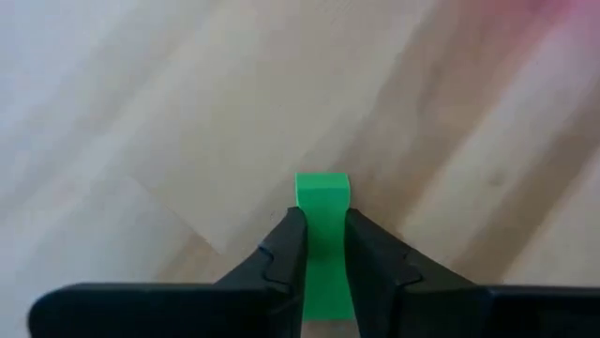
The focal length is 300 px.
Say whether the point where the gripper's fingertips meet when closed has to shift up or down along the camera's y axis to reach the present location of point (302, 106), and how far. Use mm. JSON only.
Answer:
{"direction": "up", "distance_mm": 43}

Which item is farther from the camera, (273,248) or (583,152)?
(583,152)

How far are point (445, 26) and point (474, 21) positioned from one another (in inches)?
0.48

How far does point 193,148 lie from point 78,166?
0.041 m

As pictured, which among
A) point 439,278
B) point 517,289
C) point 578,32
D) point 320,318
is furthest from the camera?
point 578,32

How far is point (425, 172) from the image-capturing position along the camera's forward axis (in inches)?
4.45

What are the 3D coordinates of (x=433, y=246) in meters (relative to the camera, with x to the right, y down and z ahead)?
(0.048, 0.027, 0.112)

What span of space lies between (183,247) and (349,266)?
0.058 metres

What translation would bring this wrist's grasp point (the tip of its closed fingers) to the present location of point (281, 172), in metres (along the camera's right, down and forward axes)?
(-0.018, -0.019, 0.001)

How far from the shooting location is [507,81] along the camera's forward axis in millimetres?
117

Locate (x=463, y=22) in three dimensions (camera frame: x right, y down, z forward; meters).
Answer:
(0.063, -0.059, 0.118)

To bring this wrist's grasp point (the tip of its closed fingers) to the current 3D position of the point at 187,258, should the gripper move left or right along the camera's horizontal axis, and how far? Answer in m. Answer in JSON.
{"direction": "left", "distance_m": 0.051}

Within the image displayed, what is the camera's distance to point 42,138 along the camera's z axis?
106 millimetres

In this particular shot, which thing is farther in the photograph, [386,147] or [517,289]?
[386,147]

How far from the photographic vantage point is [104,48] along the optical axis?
0.110 metres

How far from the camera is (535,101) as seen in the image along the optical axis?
11.8 centimetres

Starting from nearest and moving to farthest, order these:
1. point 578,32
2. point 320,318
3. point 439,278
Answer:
point 439,278 → point 320,318 → point 578,32

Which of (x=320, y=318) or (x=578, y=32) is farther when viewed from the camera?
(x=578, y=32)

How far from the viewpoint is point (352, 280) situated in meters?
0.090

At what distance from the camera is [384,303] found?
66mm

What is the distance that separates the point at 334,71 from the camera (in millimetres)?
114

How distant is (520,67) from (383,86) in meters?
0.056

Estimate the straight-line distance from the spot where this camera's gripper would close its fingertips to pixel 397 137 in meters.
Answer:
0.041

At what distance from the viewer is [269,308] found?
35 mm

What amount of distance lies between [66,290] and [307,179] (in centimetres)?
7.5

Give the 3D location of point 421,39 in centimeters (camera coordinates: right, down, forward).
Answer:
(4.6, -5.1, 11.7)
